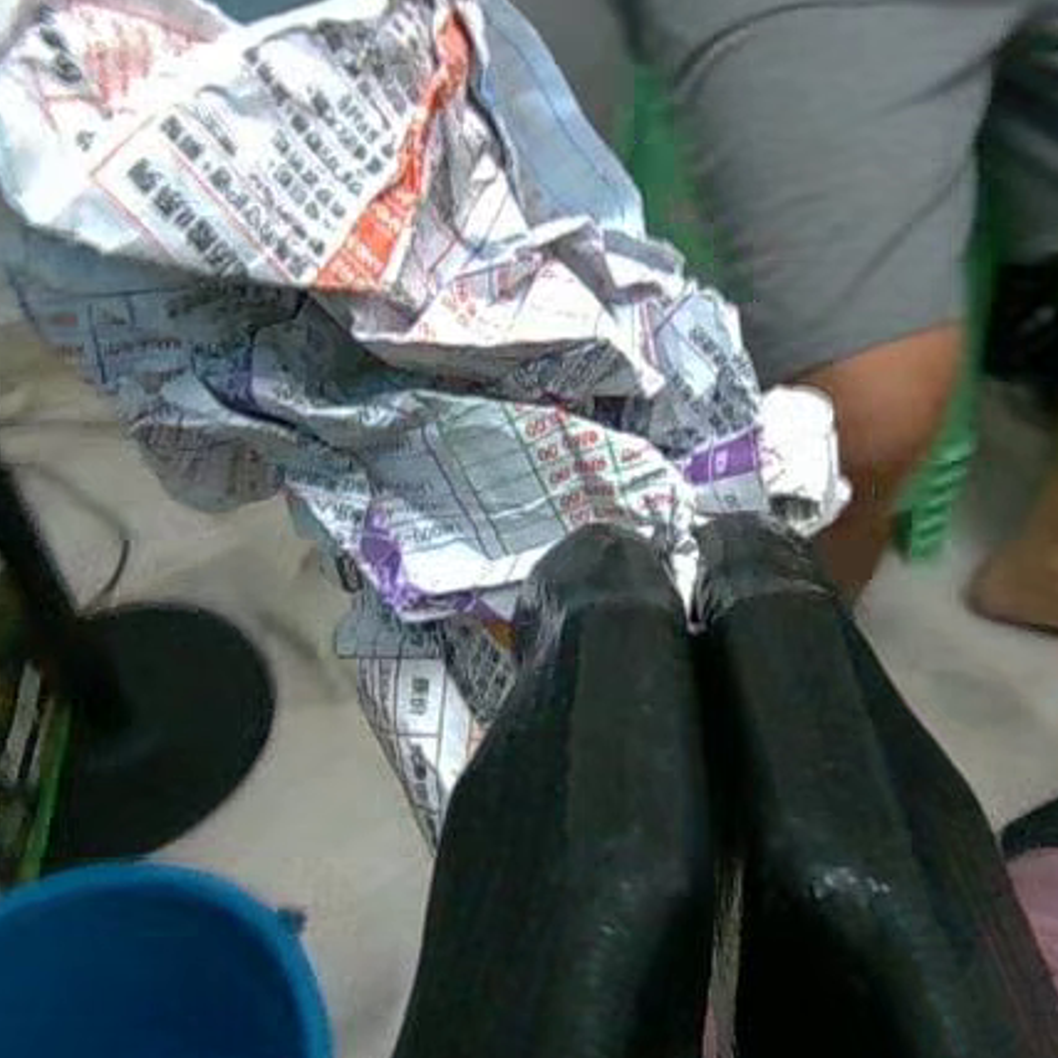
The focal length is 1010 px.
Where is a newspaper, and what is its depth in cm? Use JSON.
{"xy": [343, 253], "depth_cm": 10.2}
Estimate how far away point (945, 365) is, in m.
0.596
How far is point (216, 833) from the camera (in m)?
0.886
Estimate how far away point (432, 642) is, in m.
0.118
